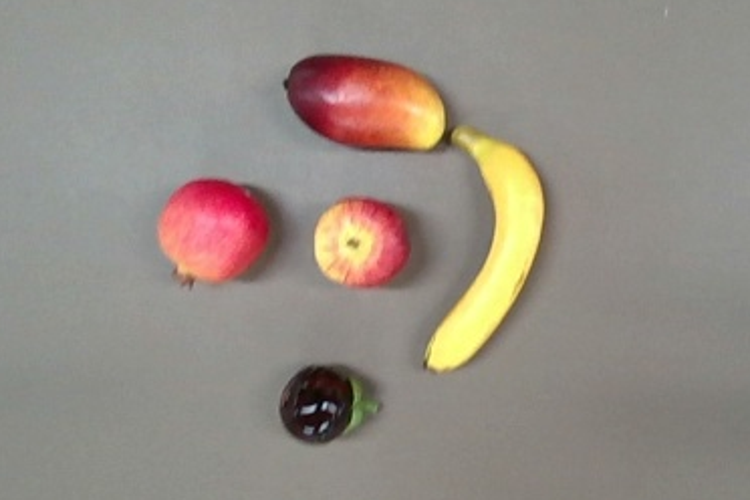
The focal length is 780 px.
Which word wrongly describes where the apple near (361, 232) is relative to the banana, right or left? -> right
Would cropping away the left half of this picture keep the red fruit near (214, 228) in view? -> no
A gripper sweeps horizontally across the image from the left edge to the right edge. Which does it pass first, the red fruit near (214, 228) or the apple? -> the red fruit
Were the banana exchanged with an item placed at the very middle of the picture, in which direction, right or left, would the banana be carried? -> left
